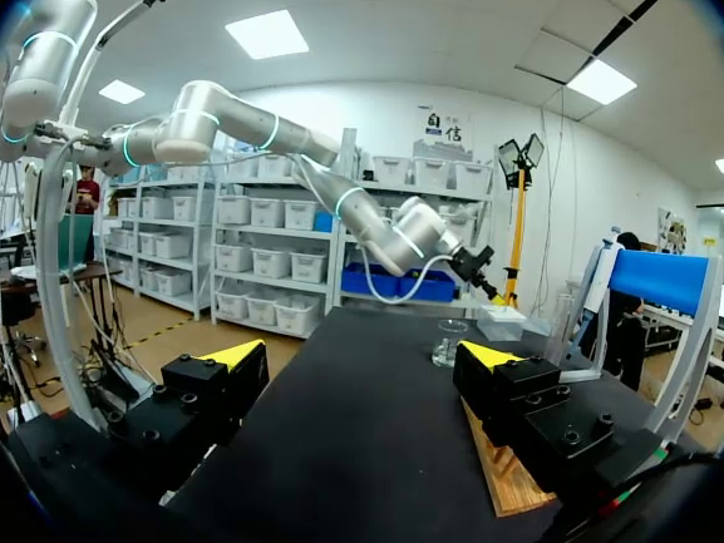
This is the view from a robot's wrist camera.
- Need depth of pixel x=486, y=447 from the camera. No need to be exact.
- Close to 24 centimeters.
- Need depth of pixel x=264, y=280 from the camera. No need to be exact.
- Close to 210 centimeters.
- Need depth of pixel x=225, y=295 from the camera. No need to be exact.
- Close to 216 centimeters.
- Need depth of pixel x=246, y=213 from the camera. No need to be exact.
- Close to 208 centimeters.
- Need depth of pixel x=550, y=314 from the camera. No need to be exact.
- Close to 232 centimeters.
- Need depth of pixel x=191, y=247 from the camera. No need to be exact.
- Close to 266 centimeters.
